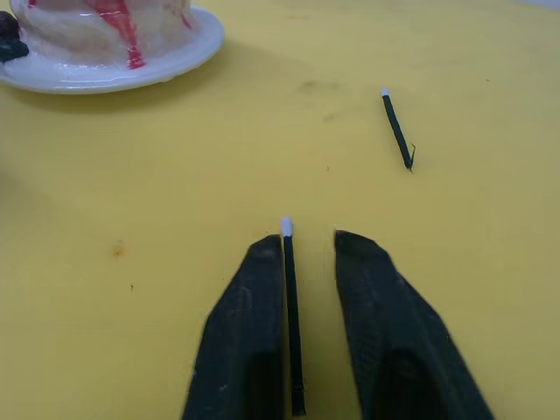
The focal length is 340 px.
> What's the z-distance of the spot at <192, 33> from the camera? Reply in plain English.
Somewhere near 18.1 cm.
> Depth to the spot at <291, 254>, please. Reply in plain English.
It's roughly 10.2 cm from the lens.
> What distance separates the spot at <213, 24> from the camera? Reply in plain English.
19.9 cm or so.
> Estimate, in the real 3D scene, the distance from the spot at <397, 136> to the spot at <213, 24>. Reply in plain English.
About 13.0 cm apart.
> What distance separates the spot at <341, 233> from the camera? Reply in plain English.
Somewhere near 10.4 cm.
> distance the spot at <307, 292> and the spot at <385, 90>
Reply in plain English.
That's roughly 12.3 cm.
